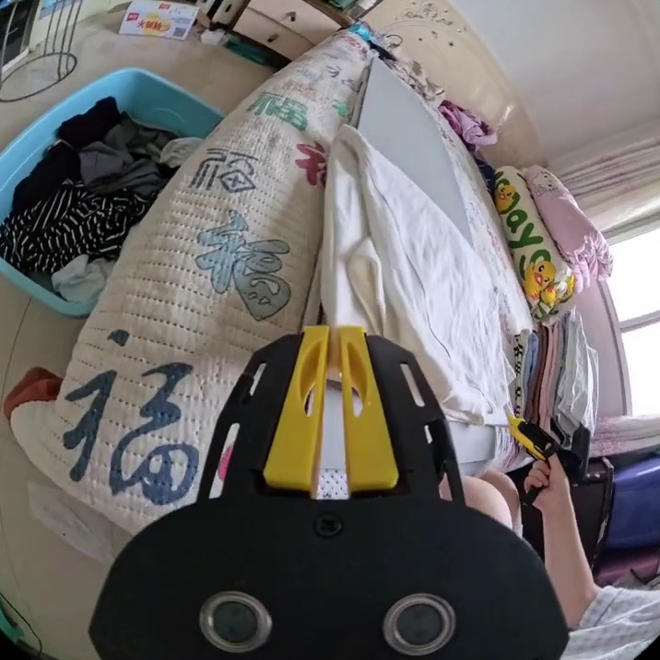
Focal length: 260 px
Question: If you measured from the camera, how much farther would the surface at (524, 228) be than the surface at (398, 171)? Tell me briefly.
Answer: My estimate is 30.9 in.

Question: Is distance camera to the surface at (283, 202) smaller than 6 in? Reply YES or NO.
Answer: NO

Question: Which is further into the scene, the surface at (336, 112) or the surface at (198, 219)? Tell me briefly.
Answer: Farther: the surface at (336, 112)

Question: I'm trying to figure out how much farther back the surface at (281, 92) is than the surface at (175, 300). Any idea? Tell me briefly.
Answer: by 6.0 in

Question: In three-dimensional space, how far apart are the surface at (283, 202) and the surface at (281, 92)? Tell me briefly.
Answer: Approximately 10.6 in.

